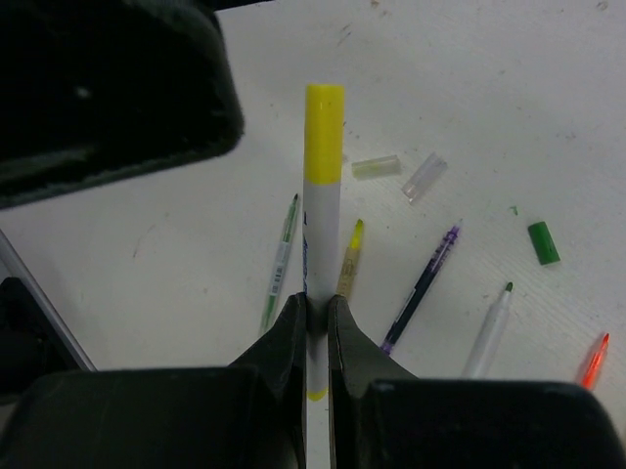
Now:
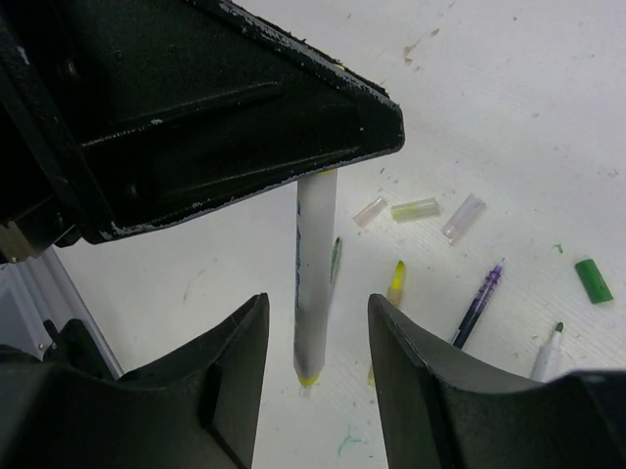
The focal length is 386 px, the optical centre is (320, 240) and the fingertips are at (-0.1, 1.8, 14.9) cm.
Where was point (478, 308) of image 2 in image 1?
[434, 268]
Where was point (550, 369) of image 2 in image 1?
[497, 327]
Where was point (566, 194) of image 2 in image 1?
[525, 156]
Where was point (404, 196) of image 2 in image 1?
[365, 153]
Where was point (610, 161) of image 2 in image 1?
[570, 124]
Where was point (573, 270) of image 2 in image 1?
[526, 232]
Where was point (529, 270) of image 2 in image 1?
[485, 231]
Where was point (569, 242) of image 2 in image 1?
[524, 204]
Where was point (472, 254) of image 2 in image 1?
[431, 214]
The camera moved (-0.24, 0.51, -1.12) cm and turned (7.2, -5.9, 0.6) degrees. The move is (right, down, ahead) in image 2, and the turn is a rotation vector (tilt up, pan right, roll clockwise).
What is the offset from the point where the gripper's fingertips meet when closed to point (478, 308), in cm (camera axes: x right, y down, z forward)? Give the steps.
Same point in image 1: (434, 268)
Lens distortion: small
Corrected for the turn = (434, 268) rotated by (-7.2, 5.9, -0.6) degrees = (482, 318)
Parallax in y = 318 - 308 = 10 px
Pixels from centre = 318 - 240 = 78 px
Depth = (focal length × move down - pixels from centre × move ahead) / parallax = (386 × 0.51 - 78 × (-1.12)) / 10 = (196.86 - (-87.36)) / 10 = 284.22 / 10 = 28.4 cm
Right of the camera = (x - centre x) × depth / focal length = (478 - 320) × 28.4 / 386 = 11.6 cm
Down from the camera = (y - centre y) × depth / focal length = (308 - 240) × 28.4 / 386 = 5.0 cm
From the fingertips = (right, down, depth) - fingertips = (11.6, 5.0, 28.4) - (-0.1, 1.8, 14.9) = (11.7, 3.2, 13.5) cm
Would the fingertips close on that exact spot? no
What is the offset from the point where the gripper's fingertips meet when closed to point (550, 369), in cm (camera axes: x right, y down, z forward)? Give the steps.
Same point in image 1: (497, 327)
Lens distortion: small, but there's too little parallax to triangulate reliably
Estimated depth ≈ 26.1 cm
Right of the camera ≈ 15.7 cm
Down from the camera ≈ 8.9 cm
From the fingertips = (right, down, depth) - fingertips = (15.7, 8.9, 26.1) - (-0.1, 1.8, 14.9) = (15.8, 7.1, 11.2) cm
Would the fingertips close on that exact spot? no
